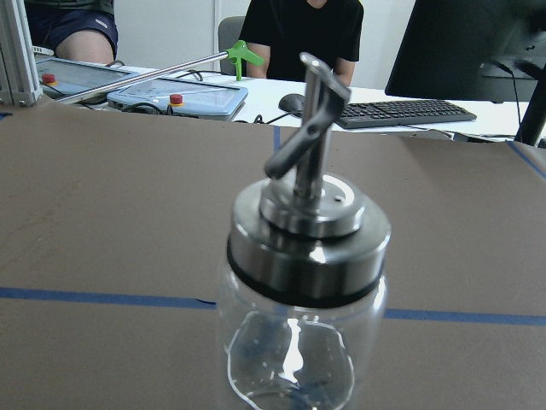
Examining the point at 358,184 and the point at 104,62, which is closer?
the point at 358,184

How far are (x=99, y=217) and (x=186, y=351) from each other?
186 mm

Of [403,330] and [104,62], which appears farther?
[104,62]

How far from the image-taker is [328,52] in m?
1.534

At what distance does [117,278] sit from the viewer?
1.052ft

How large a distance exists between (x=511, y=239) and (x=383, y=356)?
24.6 cm

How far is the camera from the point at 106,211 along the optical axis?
1.309 ft

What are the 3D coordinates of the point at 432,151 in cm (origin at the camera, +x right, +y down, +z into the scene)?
(25.2, -8.3, 62.7)

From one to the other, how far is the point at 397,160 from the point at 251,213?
0.507 m

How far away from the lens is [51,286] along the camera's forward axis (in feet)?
1.005

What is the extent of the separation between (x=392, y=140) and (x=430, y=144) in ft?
0.211

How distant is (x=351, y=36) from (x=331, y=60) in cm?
11.7

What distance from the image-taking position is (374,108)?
105.6 centimetres

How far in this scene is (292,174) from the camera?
122 mm

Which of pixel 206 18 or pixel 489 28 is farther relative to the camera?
pixel 206 18

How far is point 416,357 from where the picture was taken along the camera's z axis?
0.285 m

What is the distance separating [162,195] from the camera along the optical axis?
1.427ft

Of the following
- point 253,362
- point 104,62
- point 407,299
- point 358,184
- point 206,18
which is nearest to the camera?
point 253,362

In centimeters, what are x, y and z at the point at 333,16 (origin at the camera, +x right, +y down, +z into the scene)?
(22.1, -70.0, 147.8)

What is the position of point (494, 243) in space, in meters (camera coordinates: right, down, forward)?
(0.236, 0.043, 0.422)

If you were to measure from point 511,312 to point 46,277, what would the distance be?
385mm

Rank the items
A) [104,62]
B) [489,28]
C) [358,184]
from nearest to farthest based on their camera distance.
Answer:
[358,184] → [489,28] → [104,62]

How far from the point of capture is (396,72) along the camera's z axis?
28.31 inches
